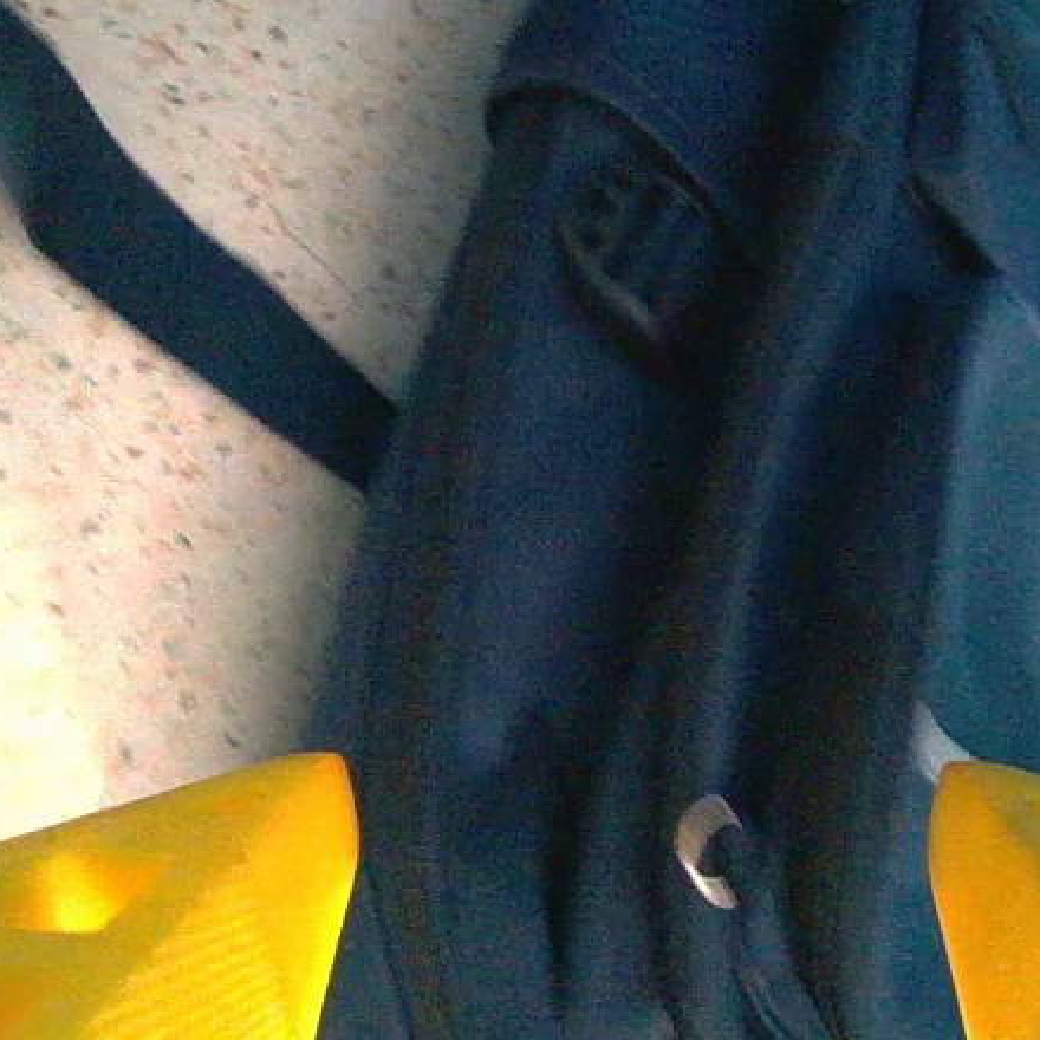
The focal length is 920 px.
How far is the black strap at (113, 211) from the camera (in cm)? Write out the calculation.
True span ≈ 2.3 cm
Edge pixels: (58, 266), (148, 179)
Span in pixels = √((148 − 58)² + (266 − 179)²) = 125 px
Depth = focal length × true span / span in pixels = 920 × 2.3 / 125 = 16.9 cm
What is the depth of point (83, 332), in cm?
16.2
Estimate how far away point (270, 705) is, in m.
0.193
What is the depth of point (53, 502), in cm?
16.0
